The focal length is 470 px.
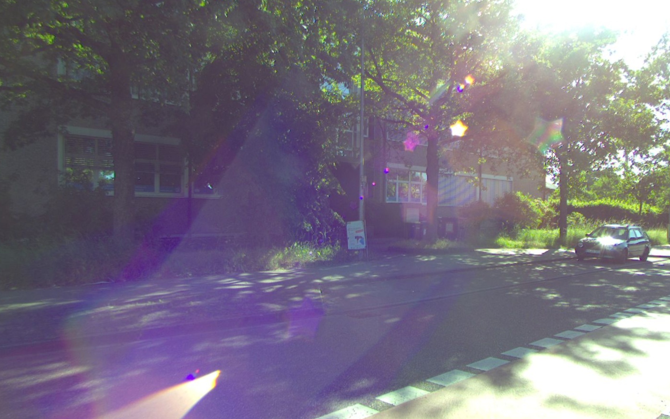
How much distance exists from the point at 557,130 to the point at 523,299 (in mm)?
8648

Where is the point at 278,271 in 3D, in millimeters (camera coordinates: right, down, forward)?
(-1364, 1446, 11407)

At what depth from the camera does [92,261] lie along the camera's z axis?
9774 millimetres

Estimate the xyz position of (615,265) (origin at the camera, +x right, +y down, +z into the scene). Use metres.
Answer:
(9.63, 1.85, 16.27)

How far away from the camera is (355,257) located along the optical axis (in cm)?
1461

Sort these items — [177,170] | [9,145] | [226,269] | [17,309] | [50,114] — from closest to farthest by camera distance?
[17,309], [226,269], [9,145], [50,114], [177,170]

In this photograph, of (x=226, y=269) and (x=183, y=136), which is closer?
(x=226, y=269)

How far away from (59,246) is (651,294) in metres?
12.3

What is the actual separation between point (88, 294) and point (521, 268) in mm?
11818

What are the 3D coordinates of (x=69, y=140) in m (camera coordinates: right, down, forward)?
(-10.83, -2.71, 19.31)

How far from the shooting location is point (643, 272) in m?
14.4

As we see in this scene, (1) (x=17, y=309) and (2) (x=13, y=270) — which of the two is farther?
(2) (x=13, y=270)

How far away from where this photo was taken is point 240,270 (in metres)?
11.4

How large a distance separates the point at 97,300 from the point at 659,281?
42.3 ft

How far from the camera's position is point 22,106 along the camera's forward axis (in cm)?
1636

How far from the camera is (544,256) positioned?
57.1 ft

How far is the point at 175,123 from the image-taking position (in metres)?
17.5

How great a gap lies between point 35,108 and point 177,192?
6.55 meters

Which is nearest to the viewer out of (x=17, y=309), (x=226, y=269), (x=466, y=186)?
(x=17, y=309)

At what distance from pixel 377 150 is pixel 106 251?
797 inches

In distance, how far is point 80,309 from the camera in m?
6.96

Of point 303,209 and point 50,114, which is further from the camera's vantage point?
point 50,114

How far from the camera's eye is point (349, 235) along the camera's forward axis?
14.9m
